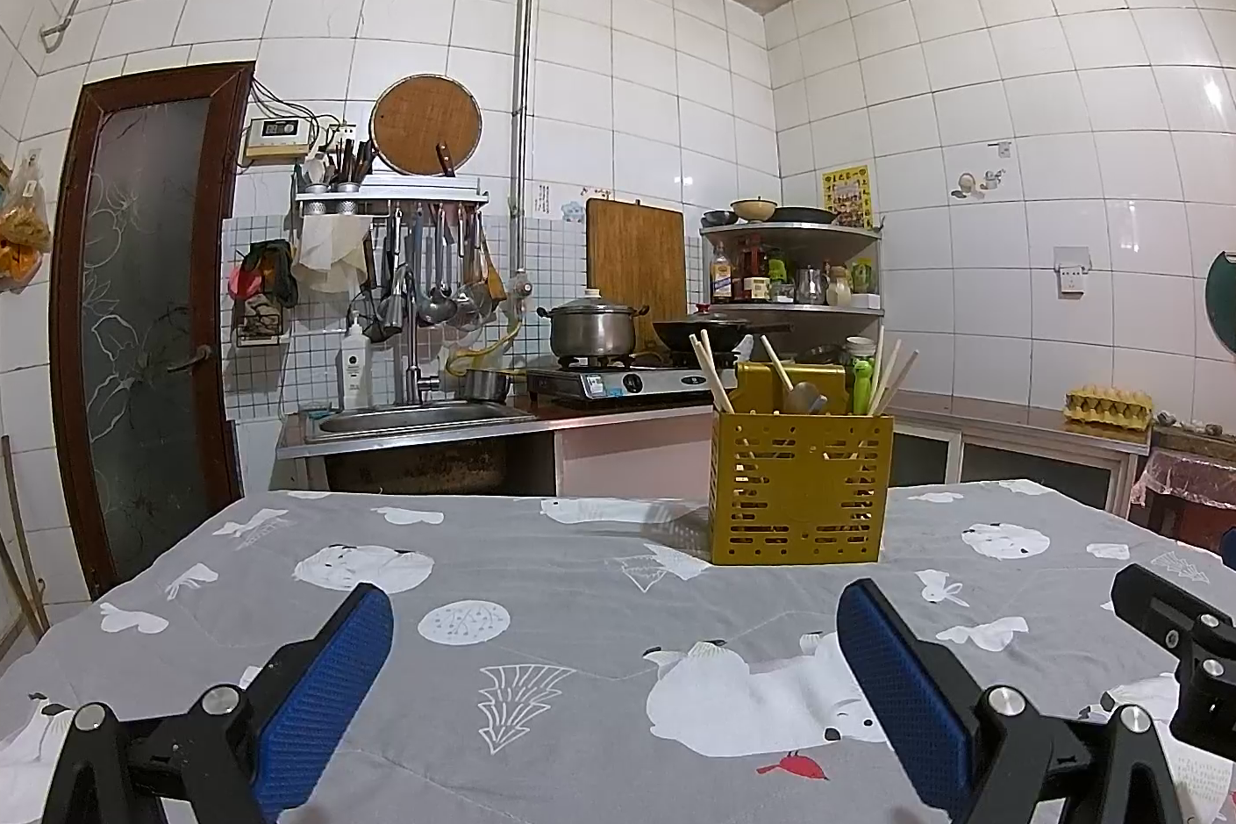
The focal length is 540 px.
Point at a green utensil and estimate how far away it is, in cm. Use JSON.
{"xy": [862, 387], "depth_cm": 46.7}
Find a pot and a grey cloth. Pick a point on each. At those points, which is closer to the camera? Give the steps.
Pot: at (595, 326), depth ≈ 146.9 cm
Grey cloth: at (577, 755), depth ≈ 21.9 cm
Depths: 21.9 < 146.9
Answer: grey cloth
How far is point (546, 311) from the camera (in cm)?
153.9
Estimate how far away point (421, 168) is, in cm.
147.8
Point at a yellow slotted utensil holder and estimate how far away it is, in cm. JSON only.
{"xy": [798, 488], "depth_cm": 42.8}
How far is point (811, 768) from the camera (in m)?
0.201
